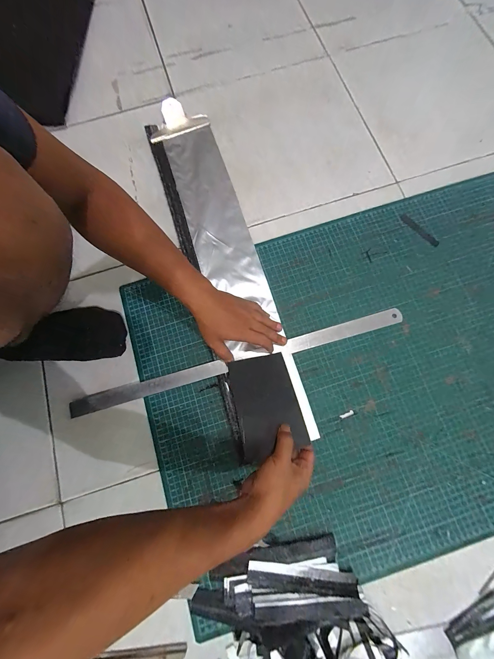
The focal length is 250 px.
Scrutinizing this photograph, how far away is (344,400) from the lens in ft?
1.442

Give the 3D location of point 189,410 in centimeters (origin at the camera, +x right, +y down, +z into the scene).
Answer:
(-10.3, 14.5, 44.3)

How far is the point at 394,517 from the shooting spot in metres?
0.399

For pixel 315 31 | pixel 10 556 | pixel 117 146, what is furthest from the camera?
pixel 315 31

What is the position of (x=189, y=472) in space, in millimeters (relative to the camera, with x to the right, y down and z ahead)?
(-98, 243, 420)

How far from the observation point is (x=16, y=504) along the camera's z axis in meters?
0.397

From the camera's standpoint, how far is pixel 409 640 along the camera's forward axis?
364mm

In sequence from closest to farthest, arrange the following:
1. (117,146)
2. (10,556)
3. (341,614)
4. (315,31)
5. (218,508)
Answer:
1. (10,556)
2. (218,508)
3. (341,614)
4. (117,146)
5. (315,31)

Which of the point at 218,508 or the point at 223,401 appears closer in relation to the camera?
the point at 218,508

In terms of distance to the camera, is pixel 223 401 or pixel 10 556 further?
pixel 223 401

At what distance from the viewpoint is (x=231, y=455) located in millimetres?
421

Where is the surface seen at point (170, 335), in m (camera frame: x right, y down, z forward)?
(-0.148, 0.012, 0.475)

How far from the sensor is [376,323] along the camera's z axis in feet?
1.520

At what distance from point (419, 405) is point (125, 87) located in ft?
3.219

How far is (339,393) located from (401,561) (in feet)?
0.871

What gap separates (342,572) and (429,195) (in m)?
0.718

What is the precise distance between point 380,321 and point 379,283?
7.8 centimetres

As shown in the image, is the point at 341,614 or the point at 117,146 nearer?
the point at 341,614

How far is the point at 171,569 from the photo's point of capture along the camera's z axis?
229 mm

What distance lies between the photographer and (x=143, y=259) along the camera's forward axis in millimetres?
345

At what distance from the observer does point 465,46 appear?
0.632 m

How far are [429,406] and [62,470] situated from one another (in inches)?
25.43

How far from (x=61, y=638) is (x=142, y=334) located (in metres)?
0.372
